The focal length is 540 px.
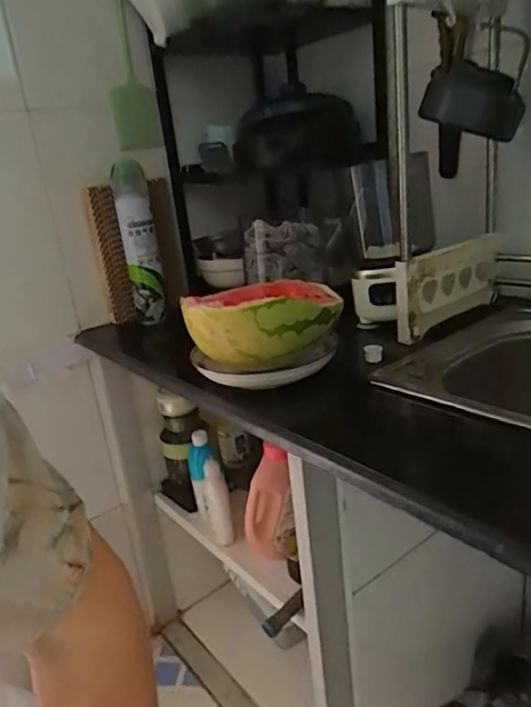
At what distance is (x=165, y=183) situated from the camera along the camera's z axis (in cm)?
113.6

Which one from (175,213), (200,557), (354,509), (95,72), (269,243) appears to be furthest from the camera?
(200,557)

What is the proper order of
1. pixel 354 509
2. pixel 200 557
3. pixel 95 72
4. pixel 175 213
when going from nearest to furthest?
1. pixel 354 509
2. pixel 95 72
3. pixel 175 213
4. pixel 200 557

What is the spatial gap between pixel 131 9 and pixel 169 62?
0.165 meters

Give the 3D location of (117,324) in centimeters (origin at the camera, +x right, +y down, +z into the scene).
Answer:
(-29.9, -5.8, 109.9)

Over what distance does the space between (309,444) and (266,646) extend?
89.1 cm

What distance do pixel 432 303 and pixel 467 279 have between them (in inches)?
4.29

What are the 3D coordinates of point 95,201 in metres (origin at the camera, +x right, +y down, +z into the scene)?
(-0.323, -0.290, 1.034)

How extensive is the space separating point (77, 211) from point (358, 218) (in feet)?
1.777

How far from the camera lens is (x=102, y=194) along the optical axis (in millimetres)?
1029

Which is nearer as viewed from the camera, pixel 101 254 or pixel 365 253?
pixel 365 253

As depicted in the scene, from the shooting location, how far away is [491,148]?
0.865 m

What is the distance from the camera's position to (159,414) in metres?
1.179

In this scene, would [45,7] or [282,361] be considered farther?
[45,7]

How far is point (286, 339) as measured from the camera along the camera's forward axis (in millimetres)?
648

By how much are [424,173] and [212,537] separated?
78.6 centimetres

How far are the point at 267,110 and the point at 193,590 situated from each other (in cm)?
112.6

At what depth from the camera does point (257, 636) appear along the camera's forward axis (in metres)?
1.248

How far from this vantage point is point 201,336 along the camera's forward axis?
665 mm

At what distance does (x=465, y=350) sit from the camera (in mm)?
789

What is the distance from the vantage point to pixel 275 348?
653 millimetres

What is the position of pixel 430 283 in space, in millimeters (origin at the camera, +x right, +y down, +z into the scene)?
(247, -104, 814)
